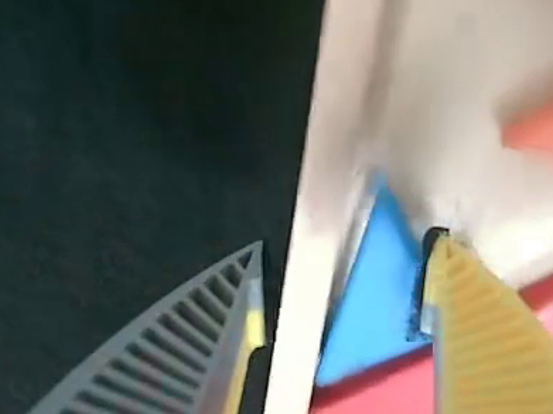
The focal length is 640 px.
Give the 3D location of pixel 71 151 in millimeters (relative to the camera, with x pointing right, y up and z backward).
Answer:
(-44, 12, -139)

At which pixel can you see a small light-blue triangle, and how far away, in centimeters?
(374, 291), 13.7 centimeters

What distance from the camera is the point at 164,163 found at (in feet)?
0.445

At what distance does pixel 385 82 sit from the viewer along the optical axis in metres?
0.117

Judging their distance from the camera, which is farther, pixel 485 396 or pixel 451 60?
pixel 451 60

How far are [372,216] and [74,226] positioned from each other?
0.067m

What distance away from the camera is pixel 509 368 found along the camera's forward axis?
92mm

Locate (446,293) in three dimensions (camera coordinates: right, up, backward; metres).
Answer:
(0.029, -0.014, -0.108)

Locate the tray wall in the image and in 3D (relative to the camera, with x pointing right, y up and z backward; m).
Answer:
[334, 116], at (0.011, 0.017, -0.120)

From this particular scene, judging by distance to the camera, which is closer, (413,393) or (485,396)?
(485,396)

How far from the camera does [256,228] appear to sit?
138 millimetres

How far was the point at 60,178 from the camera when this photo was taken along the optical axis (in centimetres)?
14.2

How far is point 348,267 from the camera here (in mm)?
138

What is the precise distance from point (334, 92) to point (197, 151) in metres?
0.032

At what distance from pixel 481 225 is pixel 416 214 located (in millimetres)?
13

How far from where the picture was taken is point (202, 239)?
0.142 metres

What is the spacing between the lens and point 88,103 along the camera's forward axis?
0.133 metres

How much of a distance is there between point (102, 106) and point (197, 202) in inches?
1.09

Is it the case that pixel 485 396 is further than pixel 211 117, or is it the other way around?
pixel 211 117
